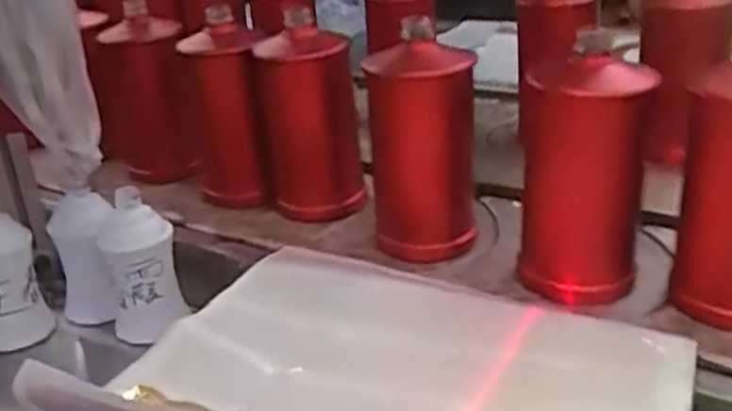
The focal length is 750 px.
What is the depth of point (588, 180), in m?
0.502
